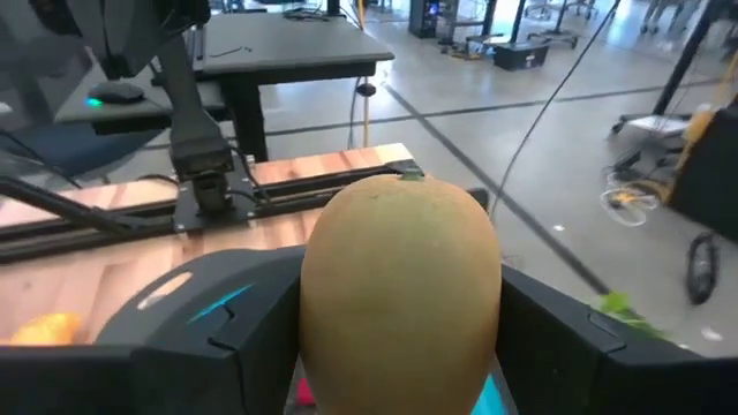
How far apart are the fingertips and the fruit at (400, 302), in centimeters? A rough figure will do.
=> Roughly 3 cm
